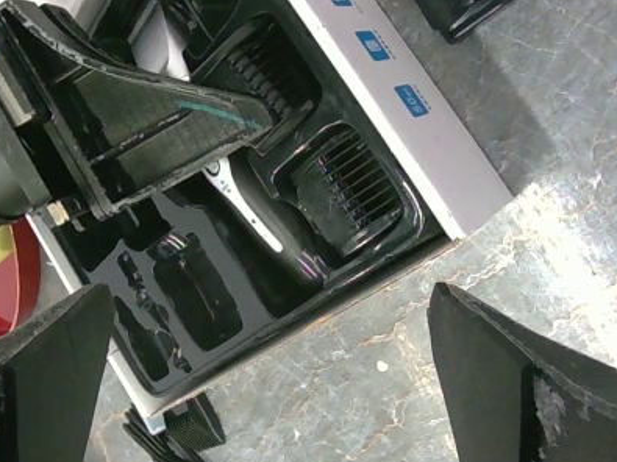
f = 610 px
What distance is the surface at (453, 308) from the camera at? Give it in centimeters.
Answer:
approx. 13.2 centimeters
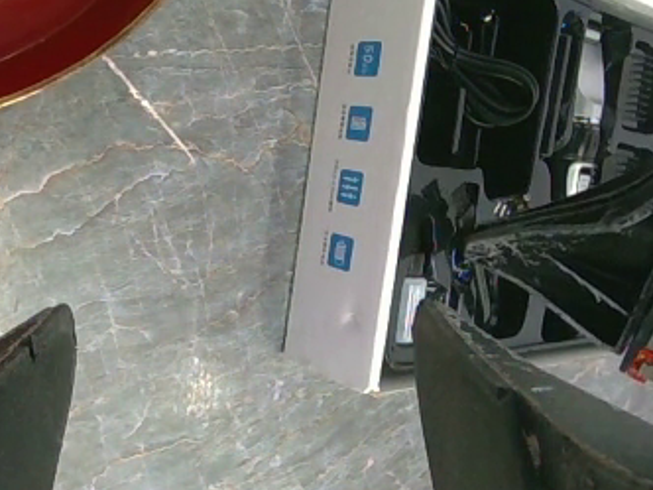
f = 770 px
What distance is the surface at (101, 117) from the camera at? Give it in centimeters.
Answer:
approx. 29.7 centimeters
